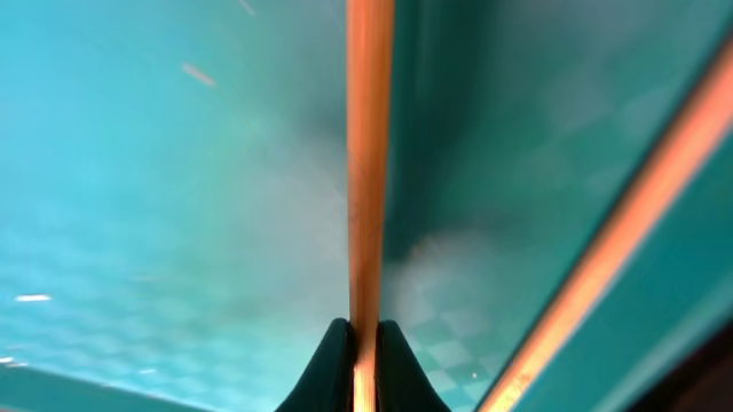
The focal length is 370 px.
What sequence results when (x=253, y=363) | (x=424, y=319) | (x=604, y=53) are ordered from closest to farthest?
(x=604, y=53)
(x=424, y=319)
(x=253, y=363)

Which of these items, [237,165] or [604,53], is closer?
[604,53]

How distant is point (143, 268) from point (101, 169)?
37 millimetres

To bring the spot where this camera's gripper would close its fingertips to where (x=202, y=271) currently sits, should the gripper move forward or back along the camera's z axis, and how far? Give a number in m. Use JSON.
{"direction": "forward", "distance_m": 0.023}

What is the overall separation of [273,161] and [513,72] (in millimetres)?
57

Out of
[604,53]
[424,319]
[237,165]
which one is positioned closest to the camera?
[604,53]

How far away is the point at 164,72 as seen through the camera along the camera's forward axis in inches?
3.26

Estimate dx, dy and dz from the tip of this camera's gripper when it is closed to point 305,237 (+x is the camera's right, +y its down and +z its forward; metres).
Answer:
(-0.016, -0.026, 0.009)

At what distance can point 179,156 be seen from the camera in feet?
0.310

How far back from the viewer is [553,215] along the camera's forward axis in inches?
3.50

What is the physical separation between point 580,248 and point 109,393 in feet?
0.679

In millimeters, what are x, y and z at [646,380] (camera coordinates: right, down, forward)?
(91, 57, 118)

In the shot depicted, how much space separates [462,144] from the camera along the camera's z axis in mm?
83

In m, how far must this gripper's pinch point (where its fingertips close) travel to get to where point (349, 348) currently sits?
0.017

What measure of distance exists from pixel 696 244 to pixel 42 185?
0.570 ft

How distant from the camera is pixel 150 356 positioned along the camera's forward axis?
151 millimetres

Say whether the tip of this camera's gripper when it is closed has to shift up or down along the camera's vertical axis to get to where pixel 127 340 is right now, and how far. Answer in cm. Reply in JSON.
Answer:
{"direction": "down", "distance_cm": 1.9}

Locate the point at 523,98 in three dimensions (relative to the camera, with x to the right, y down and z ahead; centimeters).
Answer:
(3.3, -2.2, 7.6)

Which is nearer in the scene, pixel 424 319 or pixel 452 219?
pixel 452 219

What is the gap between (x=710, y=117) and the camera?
0.234 ft

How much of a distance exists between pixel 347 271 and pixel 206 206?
0.143 ft

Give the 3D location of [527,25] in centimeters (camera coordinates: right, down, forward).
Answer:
(3.0, -3.3, 6.9)

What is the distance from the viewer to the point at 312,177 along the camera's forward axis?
0.093 m

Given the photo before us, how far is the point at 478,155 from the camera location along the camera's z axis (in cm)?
8.3

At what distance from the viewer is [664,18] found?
0.213ft

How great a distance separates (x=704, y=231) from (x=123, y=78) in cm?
13.9
